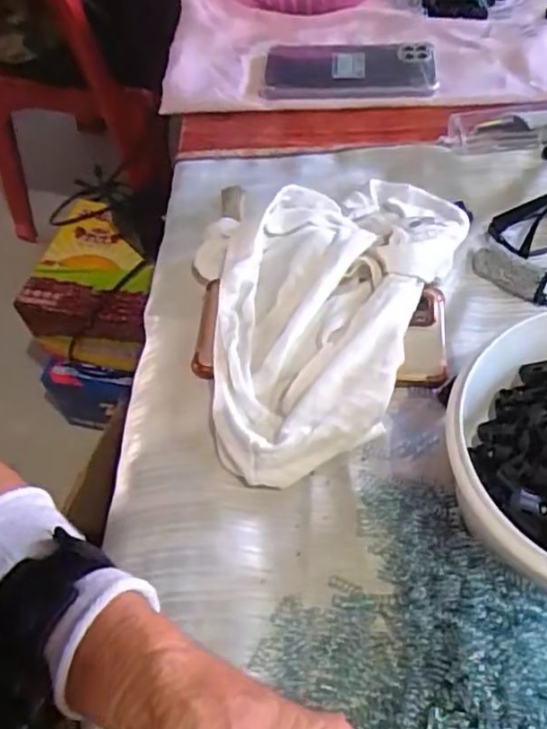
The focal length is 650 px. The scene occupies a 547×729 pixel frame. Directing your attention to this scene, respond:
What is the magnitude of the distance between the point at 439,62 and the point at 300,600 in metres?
0.58

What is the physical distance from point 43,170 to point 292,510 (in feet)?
2.45

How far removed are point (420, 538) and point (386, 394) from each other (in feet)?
0.29

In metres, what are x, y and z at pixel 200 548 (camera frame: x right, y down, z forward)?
(-0.040, 0.104, 0.369)

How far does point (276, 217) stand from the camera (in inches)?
19.07

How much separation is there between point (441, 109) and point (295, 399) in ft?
1.29

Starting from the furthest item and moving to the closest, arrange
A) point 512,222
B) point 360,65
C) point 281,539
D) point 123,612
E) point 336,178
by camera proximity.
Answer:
point 360,65, point 336,178, point 512,222, point 281,539, point 123,612

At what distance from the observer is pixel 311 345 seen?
409 millimetres

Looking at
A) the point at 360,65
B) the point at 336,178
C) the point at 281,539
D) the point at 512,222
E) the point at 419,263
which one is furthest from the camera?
the point at 360,65

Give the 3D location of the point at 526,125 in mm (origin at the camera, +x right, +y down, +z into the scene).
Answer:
(217, -204, 545)

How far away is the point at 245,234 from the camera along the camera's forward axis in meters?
0.48

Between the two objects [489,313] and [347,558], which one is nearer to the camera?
[347,558]

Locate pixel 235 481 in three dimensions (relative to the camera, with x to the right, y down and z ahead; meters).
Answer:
(-0.022, 0.071, 0.393)

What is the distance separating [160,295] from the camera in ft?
1.64

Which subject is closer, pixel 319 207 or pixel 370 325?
pixel 370 325

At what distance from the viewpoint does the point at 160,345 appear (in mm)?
474

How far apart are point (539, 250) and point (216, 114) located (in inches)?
14.35

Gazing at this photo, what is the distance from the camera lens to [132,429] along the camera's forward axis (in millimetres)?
433

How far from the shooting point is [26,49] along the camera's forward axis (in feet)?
2.79

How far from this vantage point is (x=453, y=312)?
0.47 m

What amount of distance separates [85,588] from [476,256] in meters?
0.35

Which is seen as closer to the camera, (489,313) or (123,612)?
(123,612)

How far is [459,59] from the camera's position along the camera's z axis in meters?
0.69
